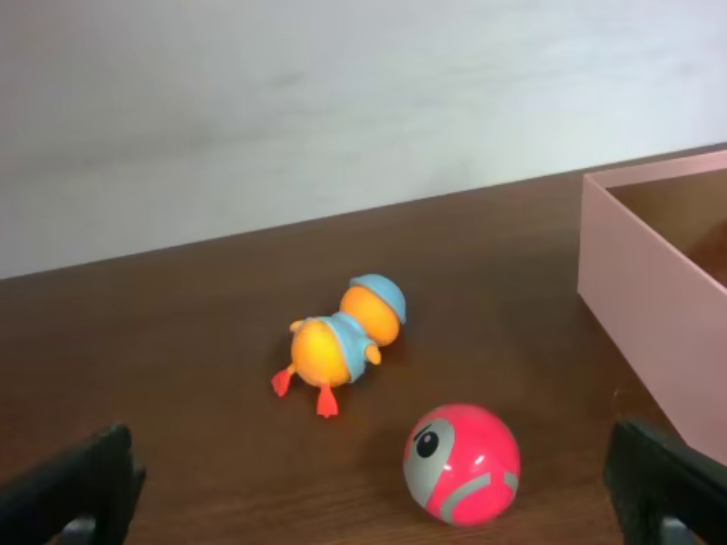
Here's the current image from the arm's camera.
the ball near <461, 459> side-to-side offset	39 millimeters right.
the ball near <461, 459> height off gripper centerline, wrist view	103 millimeters down.
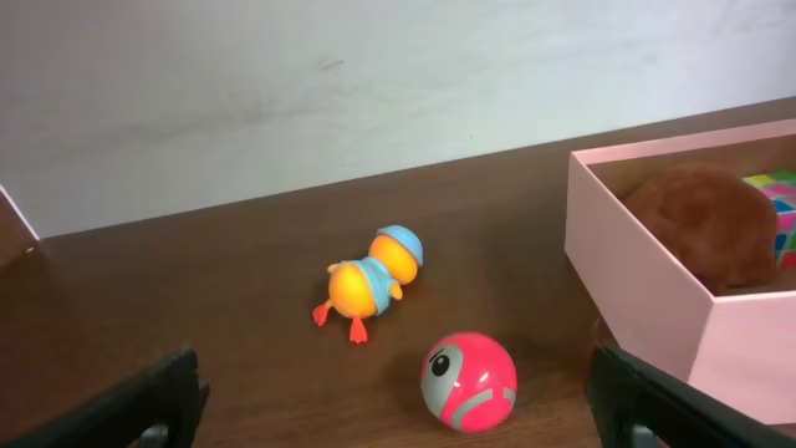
the multicoloured cube near <775, 184> side-to-side offset	300 millimeters right.
the ball near <468, 377> height off gripper centerline, wrist view	103 millimeters down.
